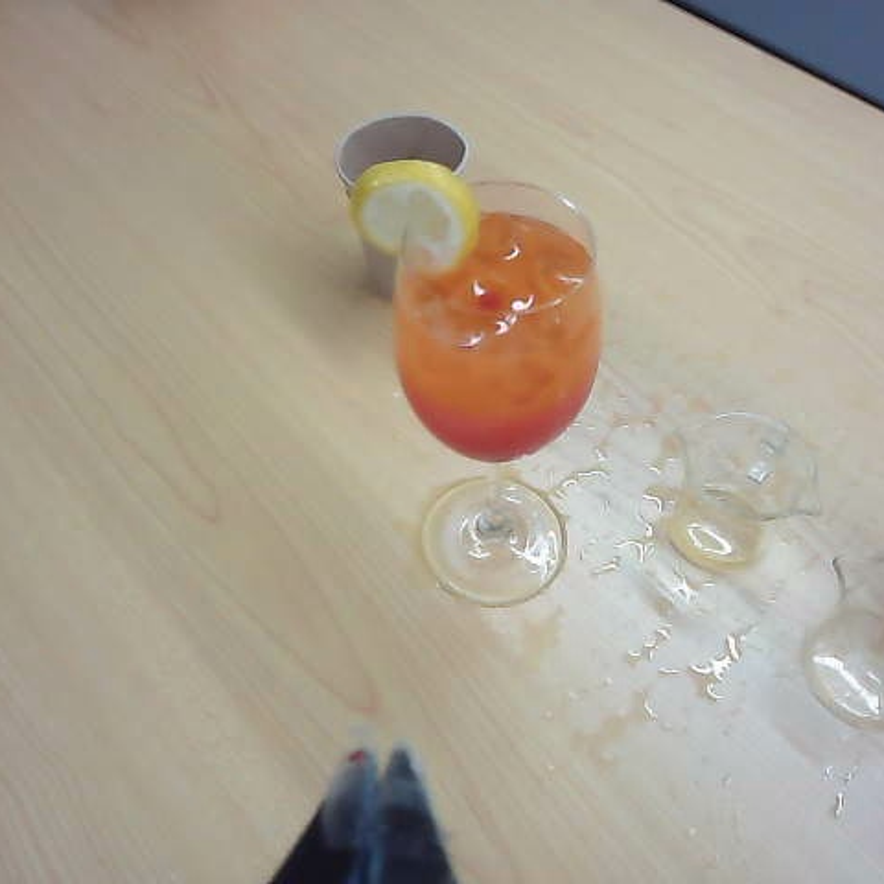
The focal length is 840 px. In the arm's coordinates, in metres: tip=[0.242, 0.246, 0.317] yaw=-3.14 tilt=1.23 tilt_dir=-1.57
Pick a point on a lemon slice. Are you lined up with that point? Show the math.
Lemon slice: pixel (417, 201)
Where the gripper would land if it went straight down: below the picture
Error right in the picture ~ -0.010 m
Error up in the picture ~ 0.199 m
Picture right, in the arm's axes = (cos(yaw), sin(yaw)) = (cos(-3.14), sin(-3.14)) = (-1.000, -0.002)
Picture up, in the arm's axes = (-sin(yaw), cos(yaw)) = (0.002, -1.000)
Move = error right * picture right + error up * picture up = -0.010 * (-1.000, -0.002) + 0.199 * (0.002, -1.000) = (0.010, -0.199) m
Goal = tip + move = (0.242, 0.246) + (0.010, -0.199) = (0.252, 0.047) m
Length of the move = sqrt(0.010**2 + (-0.199)**2) = 0.199 m
Lined up (within 0.02 m)? 0.199 >= 0.02, so no
